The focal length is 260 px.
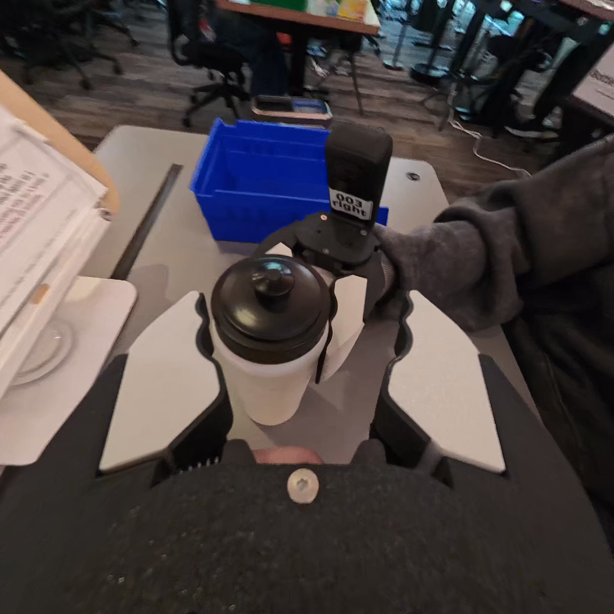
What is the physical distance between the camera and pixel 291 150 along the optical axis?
49.9 centimetres

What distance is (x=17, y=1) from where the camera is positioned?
1.760m

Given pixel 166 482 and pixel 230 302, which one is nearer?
pixel 166 482

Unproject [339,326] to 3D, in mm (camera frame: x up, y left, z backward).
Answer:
(-15, -24, -188)

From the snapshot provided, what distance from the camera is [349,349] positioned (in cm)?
18.7

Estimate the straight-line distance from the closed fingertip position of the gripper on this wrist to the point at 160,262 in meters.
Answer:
0.349

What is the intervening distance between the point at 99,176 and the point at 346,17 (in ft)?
5.244

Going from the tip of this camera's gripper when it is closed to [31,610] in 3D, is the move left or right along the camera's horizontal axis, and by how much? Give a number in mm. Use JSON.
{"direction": "left", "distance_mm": 40}

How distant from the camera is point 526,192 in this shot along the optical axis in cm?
37.5

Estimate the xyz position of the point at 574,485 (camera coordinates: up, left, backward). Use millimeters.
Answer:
(-36, -55, -52)

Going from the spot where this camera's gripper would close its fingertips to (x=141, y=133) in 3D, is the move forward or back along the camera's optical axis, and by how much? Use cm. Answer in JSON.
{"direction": "forward", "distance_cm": 44.5}

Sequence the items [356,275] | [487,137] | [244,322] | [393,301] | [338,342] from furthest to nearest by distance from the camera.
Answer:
1. [487,137]
2. [393,301]
3. [356,275]
4. [338,342]
5. [244,322]

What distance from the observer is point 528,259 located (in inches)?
14.89

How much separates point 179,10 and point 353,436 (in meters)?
2.310

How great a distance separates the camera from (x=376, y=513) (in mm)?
45

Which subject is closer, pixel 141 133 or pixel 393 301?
pixel 393 301

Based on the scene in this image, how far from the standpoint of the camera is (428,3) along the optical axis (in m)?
3.622

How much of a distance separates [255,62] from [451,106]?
6.671 feet

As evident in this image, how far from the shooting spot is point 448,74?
2904 mm

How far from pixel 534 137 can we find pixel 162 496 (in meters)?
3.542

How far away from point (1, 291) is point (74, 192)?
4.74 inches

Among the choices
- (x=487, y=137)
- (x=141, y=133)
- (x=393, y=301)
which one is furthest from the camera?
(x=487, y=137)

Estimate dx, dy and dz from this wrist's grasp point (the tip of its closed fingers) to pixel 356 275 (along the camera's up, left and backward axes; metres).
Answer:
(0.017, -0.042, -0.072)

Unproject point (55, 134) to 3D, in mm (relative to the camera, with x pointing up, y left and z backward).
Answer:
(170, 248, -254)

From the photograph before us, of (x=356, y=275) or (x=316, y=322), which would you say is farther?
(x=356, y=275)

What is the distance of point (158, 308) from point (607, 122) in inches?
36.05

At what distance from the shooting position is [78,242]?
23.6cm
